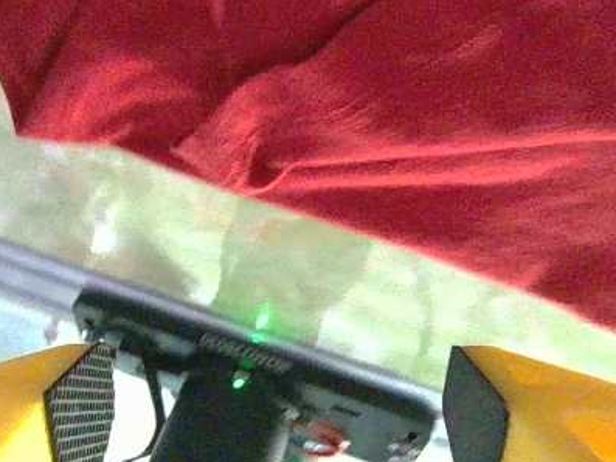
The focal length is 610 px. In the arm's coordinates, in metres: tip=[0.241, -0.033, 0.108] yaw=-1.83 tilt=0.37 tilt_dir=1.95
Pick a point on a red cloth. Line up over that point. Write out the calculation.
Red cloth: at (442, 14)
Where the gripper would land: (379, 49)
Error right in the picture ≈ 0.014 m
Error up in the picture ≈ 0.011 m
Picture right, in the arm's axes = (cos(yaw), sin(yaw)) = (cos(-1.83), sin(-1.83)) = (-0.256, -0.967)
Picture up, in the arm's axes = (-sin(yaw), cos(yaw)) = (0.967, -0.256)
Move = error right × picture right + error up × picture up = 0.014 × (-0.256, -0.967) + 0.011 × (0.967, -0.256) = (0.007, -0.016) m
New position = tip + move = (0.241, -0.033) + (0.007, -0.016) = (0.248, -0.049) m
Distance to move = √(0.007² + (-0.016)²) = 0.017 m
Lined up to begin with (within 0.02 m)? 0.017 < 0.02, so yes
